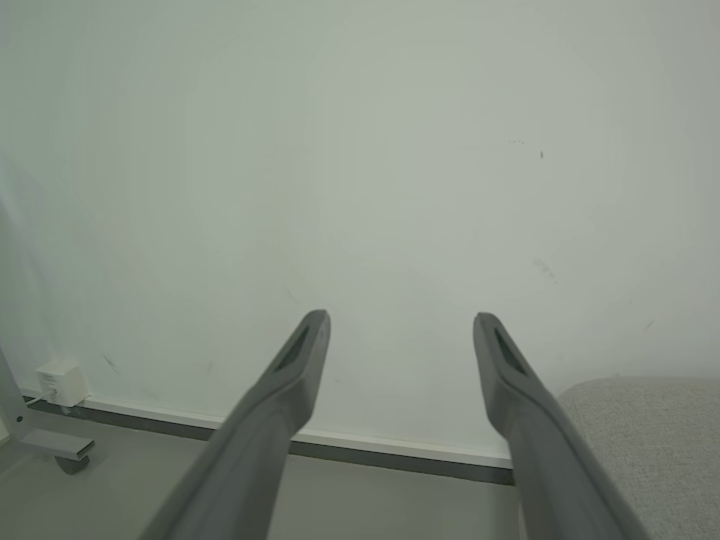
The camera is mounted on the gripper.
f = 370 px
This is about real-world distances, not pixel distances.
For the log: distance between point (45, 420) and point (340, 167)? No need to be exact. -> 98 cm.
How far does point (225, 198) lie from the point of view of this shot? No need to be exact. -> 66 cm.
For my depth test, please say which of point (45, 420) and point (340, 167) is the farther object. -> Point (45, 420).
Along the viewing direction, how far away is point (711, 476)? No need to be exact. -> 24 cm.
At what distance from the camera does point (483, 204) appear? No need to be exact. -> 53 cm.
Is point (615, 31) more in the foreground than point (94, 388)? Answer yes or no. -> Yes.
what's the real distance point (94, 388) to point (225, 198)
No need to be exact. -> 63 cm.
